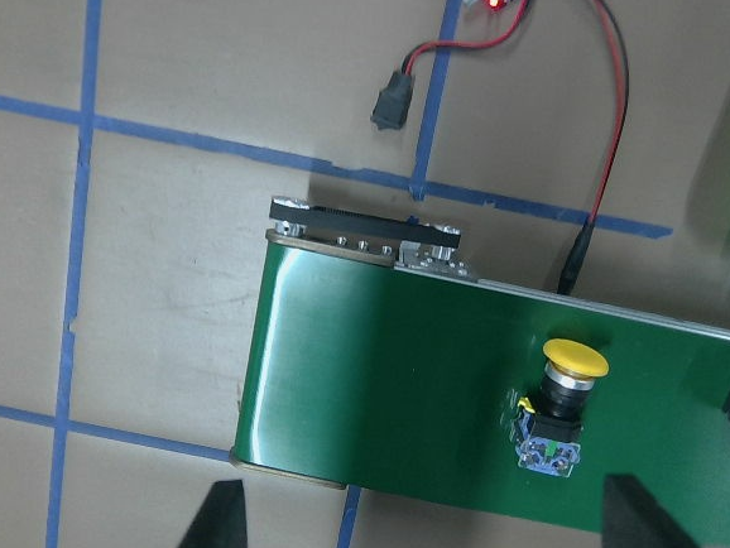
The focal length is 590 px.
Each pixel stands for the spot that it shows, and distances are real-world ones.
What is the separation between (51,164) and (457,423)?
33.8 centimetres

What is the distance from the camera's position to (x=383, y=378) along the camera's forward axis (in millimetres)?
369

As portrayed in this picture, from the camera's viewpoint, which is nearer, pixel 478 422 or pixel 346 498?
pixel 478 422

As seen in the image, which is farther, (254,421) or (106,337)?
(106,337)

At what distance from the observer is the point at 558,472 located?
359 millimetres

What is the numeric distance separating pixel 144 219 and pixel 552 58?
0.31 metres

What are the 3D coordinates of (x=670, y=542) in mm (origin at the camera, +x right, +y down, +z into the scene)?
(59, 52, 111)

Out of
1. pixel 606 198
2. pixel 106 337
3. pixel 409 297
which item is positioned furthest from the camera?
pixel 106 337

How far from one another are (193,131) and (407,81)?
0.502 feet

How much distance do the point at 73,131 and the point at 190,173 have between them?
0.09m

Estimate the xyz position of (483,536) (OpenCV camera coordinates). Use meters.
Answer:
(0.096, 0.213, 0.471)

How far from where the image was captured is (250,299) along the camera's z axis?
17.28 inches

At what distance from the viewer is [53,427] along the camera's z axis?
469 millimetres

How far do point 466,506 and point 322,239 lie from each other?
0.20 m

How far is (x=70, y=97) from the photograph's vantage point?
41.4 centimetres

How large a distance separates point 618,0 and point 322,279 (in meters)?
0.27

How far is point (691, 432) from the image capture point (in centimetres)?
37.0

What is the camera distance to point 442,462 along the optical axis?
0.38m

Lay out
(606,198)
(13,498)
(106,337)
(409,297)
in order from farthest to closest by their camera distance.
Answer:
(13,498) → (106,337) → (606,198) → (409,297)

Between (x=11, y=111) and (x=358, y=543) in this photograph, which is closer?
(x=11, y=111)

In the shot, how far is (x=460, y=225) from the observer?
420mm

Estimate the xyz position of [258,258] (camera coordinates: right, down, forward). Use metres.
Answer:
(-0.078, -0.012, 0.432)

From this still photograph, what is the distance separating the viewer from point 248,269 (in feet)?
1.42
